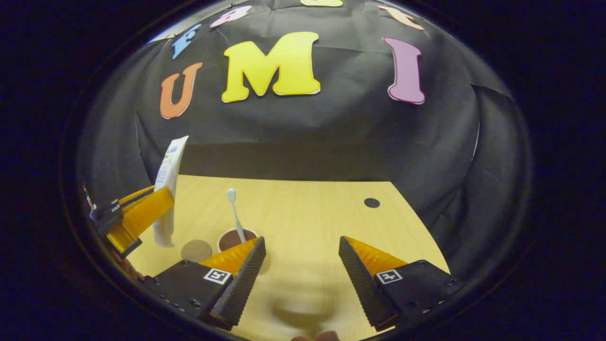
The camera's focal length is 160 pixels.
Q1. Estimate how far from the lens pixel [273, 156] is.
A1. Looks like 512 millimeters.

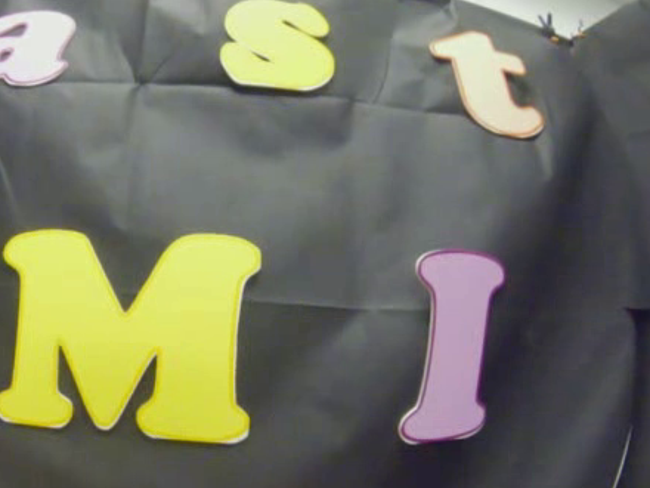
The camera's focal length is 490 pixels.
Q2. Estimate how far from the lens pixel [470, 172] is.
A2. Looks like 794 millimeters.

